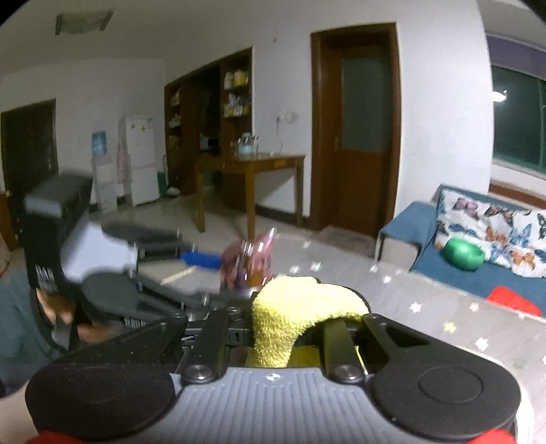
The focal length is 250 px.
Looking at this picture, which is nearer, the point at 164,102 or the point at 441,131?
the point at 441,131

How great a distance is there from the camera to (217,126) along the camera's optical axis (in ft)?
10.27

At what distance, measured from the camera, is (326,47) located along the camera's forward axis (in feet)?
6.01

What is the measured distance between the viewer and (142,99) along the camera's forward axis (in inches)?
135.97

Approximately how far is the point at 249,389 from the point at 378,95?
7.868ft

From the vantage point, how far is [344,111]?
212.4 cm

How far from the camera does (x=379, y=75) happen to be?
1.65 metres

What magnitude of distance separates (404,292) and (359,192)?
2096 millimetres

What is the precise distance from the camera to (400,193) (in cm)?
187.4

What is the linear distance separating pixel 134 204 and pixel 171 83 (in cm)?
200.8

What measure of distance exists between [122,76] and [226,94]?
2.19 m

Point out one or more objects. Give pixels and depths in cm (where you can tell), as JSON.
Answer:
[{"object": "container", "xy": [247, 264]}, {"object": "yellow sponge", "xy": [290, 317], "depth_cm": 8.7}]

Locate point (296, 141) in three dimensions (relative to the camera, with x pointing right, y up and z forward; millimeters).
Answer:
(229, 923, 2343)

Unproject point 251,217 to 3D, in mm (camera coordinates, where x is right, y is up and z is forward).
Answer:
(-172, 155, 2026)

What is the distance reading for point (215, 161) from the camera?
206.0 cm

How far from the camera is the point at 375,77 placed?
178.5cm

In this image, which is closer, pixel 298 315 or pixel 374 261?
pixel 298 315

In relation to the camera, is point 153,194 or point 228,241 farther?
point 153,194
